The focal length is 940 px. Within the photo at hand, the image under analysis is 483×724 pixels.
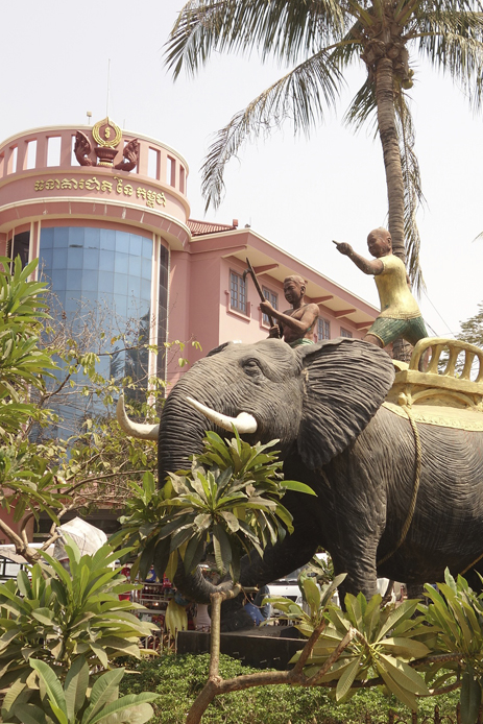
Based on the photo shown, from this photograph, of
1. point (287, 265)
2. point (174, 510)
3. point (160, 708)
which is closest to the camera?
point (174, 510)

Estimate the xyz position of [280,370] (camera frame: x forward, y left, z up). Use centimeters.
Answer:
(592, -25, -6)

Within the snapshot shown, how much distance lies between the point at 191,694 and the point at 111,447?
3.98 meters

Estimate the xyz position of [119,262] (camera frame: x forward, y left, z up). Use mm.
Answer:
(23714, 3050, 2506)

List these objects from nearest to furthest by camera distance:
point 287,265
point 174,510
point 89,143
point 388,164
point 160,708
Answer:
point 174,510, point 160,708, point 388,164, point 89,143, point 287,265

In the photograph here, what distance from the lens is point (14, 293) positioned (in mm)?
4797

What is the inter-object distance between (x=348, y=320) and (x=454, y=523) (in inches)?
1069

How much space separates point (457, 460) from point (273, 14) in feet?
24.6

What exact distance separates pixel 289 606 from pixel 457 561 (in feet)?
9.65

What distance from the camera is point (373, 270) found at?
22.8ft

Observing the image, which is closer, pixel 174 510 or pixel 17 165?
pixel 174 510

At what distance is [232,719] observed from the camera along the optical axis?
5712 mm

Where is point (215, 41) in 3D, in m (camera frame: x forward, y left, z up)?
(11.90, 0.33, 4.09)

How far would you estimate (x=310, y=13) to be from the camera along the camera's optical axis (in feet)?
39.2

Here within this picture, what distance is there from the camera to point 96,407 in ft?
74.7

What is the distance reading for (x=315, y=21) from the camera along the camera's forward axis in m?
12.0

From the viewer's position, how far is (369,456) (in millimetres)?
6129

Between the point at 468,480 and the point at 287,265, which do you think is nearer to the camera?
the point at 468,480

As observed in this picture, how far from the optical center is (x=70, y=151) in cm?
2353

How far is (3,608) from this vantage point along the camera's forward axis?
12.3 feet

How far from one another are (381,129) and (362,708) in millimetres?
7875

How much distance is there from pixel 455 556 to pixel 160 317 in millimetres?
18621

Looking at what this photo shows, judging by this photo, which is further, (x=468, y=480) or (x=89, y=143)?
(x=89, y=143)
